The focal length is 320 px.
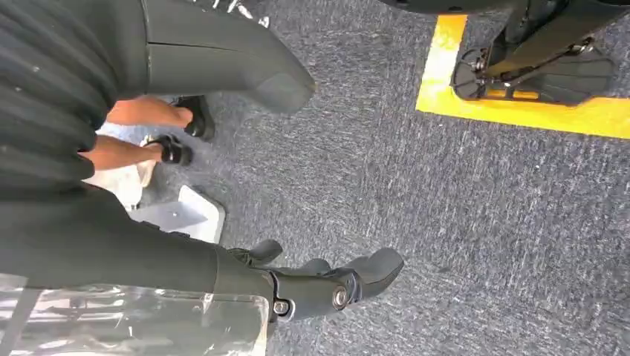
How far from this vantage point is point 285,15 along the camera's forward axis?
0.920 m

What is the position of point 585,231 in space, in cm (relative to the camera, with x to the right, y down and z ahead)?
(43.0, 8.2, 50.7)

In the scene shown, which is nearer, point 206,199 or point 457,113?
point 457,113

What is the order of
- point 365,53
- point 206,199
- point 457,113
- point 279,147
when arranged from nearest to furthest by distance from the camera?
point 457,113 < point 365,53 < point 279,147 < point 206,199

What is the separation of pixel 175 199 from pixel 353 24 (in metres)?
0.990

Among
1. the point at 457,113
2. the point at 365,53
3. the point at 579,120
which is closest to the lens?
the point at 579,120

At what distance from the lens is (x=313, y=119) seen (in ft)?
2.818

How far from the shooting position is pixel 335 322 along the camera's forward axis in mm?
816

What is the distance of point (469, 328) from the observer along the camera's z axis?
61.3 cm

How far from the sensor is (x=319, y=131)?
33.34 inches

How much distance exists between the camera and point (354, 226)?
77.9 cm

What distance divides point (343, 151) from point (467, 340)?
1.569ft

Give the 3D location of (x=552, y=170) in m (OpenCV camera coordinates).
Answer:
(0.397, -0.016, 0.533)

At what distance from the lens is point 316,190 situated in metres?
0.856

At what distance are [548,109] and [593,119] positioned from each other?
0.205 ft

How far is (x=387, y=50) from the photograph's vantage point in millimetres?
722

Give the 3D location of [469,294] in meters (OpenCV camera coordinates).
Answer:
(0.295, 0.219, 0.614)

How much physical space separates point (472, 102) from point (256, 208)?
2.199 feet

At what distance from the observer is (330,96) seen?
0.825m

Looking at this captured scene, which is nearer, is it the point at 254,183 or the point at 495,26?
the point at 495,26

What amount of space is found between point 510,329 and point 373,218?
0.331 meters

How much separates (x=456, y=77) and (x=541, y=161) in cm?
21.5

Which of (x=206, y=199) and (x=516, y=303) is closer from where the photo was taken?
(x=516, y=303)
